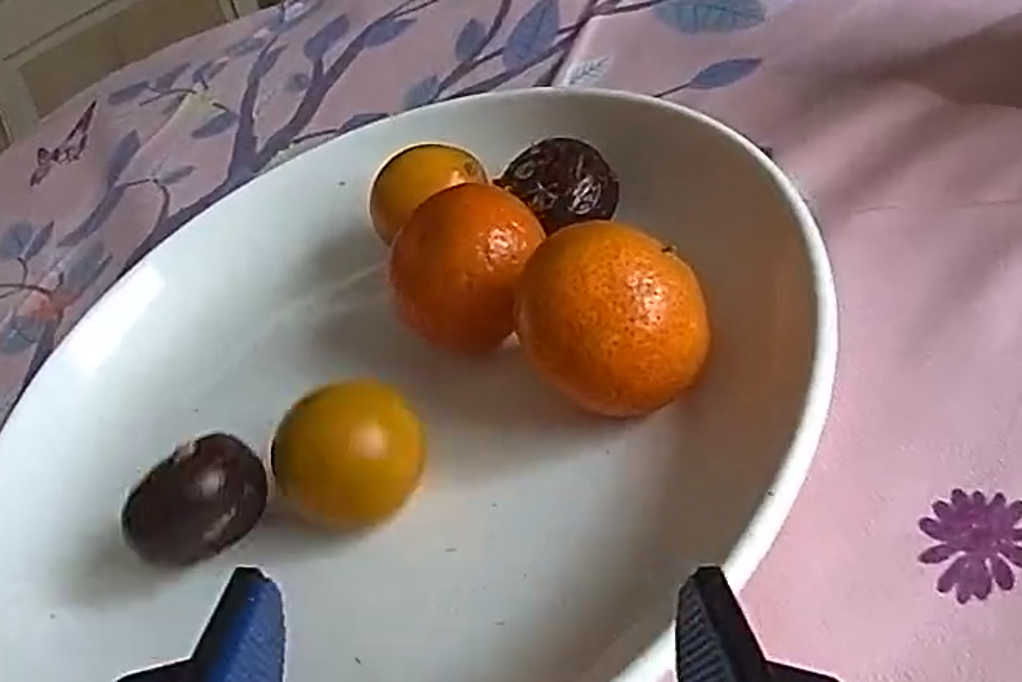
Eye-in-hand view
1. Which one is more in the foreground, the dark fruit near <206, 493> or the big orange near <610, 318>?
The big orange.
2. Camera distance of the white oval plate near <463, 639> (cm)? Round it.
20 cm.
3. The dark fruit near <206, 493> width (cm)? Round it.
3 cm.
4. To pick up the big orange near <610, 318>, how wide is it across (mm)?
46 mm.
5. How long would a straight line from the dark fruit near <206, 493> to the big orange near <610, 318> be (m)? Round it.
0.11 m.
